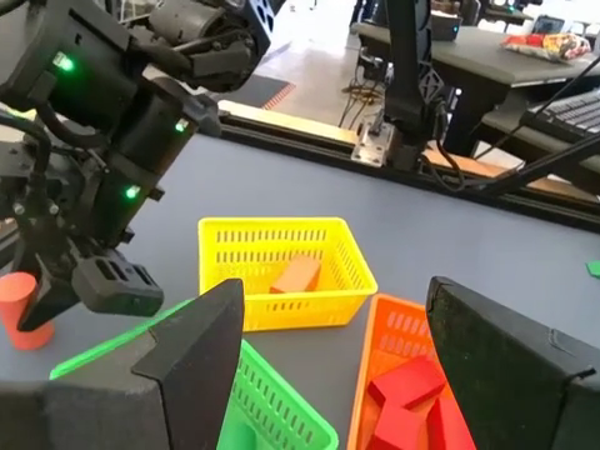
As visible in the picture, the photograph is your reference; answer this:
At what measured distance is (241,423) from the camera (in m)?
0.299

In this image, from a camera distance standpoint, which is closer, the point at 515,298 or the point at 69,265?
the point at 69,265

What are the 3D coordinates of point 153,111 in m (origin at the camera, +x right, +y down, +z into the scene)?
(-0.093, -0.072, 0.256)

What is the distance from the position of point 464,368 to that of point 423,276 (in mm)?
403

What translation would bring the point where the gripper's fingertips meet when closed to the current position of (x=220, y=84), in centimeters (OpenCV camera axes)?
(-6.3, -11.4, 16.2)

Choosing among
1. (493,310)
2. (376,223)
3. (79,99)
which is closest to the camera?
(493,310)

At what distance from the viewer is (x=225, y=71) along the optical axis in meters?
0.265

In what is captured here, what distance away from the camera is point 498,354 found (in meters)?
0.073

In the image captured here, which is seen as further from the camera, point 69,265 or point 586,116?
point 586,116

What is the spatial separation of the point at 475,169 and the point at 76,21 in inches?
26.41

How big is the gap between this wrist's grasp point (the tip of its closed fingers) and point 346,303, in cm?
26.1

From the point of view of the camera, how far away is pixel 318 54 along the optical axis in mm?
4745

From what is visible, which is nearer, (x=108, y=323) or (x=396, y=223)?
(x=108, y=323)

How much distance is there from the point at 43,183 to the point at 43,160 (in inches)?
0.56

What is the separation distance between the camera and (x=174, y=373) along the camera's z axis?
6.3cm

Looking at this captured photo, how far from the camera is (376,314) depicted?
355 mm

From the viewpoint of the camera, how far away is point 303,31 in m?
5.263

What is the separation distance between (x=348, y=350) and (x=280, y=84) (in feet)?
11.700

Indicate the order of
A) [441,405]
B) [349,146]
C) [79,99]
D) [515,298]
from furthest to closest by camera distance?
[349,146] > [515,298] > [441,405] > [79,99]

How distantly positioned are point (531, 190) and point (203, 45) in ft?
1.967

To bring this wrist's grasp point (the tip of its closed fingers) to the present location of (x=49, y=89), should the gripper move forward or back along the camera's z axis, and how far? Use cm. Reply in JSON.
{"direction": "forward", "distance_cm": 9.9}

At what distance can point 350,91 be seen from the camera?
3773 mm

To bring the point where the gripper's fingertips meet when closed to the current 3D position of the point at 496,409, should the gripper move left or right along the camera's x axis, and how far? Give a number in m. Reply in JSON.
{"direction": "right", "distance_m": 0.027}

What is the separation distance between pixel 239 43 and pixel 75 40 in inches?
3.97

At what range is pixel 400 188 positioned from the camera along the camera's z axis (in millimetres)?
643

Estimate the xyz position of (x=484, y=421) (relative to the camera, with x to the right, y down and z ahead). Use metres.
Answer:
(0.036, 0.039, 0.079)

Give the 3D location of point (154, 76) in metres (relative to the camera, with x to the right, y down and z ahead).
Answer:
(-0.096, -0.098, 0.267)
